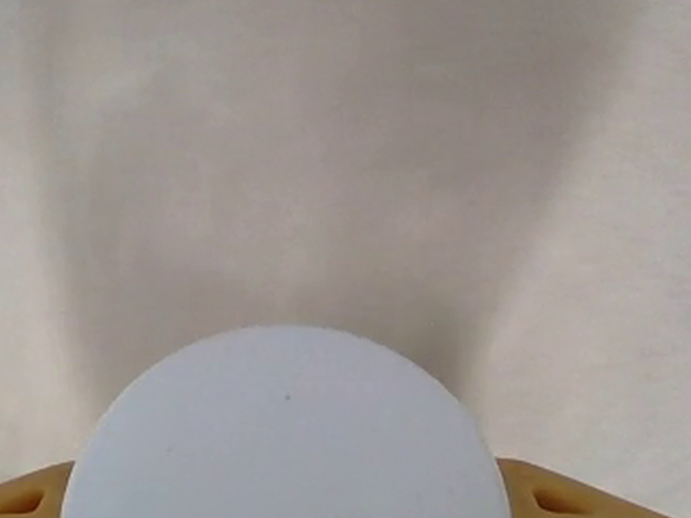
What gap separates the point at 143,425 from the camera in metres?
0.075

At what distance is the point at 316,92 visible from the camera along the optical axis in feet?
0.397

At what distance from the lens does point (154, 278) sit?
0.531ft

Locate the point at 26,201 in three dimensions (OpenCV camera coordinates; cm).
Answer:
(-6.4, -1.1, 16.3)

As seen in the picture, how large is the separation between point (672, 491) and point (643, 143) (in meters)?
0.065

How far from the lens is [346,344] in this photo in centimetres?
8.0

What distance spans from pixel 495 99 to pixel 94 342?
4.37 inches

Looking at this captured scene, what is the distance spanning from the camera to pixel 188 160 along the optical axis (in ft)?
0.456

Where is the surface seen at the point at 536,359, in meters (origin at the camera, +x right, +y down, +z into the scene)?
(0.030, 0.016, 0.136)

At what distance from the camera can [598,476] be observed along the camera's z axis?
0.147m

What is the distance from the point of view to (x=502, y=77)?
0.357 feet

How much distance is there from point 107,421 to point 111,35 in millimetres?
75

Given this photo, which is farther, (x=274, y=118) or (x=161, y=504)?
(x=274, y=118)

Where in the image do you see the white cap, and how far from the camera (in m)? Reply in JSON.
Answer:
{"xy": [282, 516], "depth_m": 0.070}

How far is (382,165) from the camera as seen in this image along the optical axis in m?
0.124

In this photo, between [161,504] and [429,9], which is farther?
[429,9]

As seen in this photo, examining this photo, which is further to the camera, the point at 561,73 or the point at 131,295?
the point at 131,295

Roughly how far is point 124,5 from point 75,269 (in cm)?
6.5
